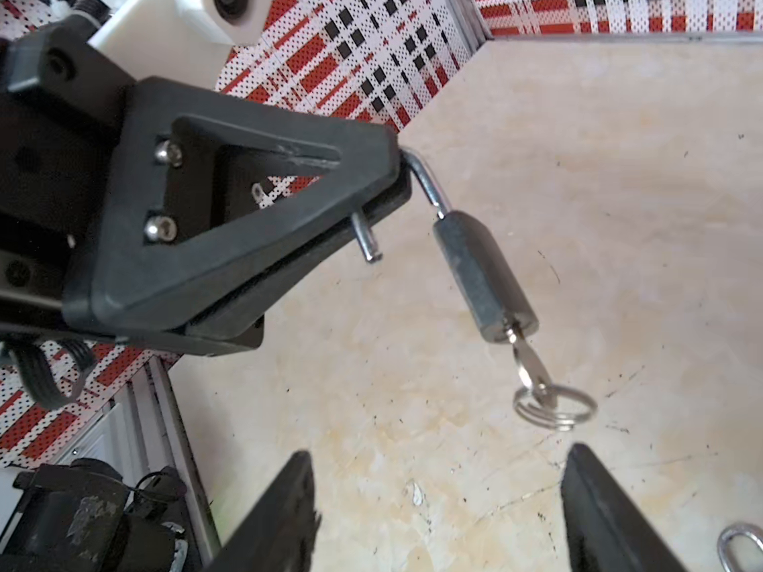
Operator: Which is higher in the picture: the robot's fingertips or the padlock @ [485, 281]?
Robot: the padlock @ [485, 281]
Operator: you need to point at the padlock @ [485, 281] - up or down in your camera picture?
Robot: up
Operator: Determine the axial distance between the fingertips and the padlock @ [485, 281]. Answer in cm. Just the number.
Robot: 2.5
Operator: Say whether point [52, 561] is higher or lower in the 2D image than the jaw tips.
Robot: lower
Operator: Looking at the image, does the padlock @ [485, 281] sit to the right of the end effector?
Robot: yes
